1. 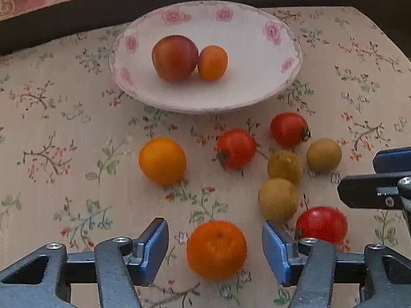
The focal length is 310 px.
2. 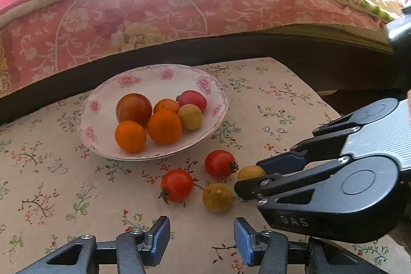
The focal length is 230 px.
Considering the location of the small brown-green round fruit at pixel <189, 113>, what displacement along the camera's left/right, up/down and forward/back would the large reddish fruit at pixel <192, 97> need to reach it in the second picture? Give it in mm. Left 3 mm, down 24 mm, back 17 mm
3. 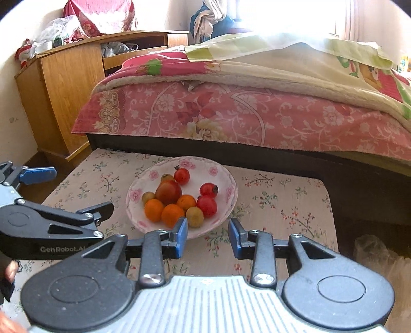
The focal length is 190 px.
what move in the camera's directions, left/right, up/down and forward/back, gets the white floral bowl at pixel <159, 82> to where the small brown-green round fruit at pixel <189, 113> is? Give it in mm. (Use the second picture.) Right 49 mm, down 67 mm, back 70 mm
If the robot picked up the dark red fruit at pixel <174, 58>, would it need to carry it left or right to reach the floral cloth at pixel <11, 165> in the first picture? Left
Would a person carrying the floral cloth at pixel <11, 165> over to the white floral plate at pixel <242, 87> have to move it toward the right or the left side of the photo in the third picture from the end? Right
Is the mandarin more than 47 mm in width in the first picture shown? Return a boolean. False
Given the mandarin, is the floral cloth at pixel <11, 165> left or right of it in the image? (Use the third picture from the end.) Left
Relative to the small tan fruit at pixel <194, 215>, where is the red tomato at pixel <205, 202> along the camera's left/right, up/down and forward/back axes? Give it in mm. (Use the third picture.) Right 16 mm, up 16 mm, forward 16 mm
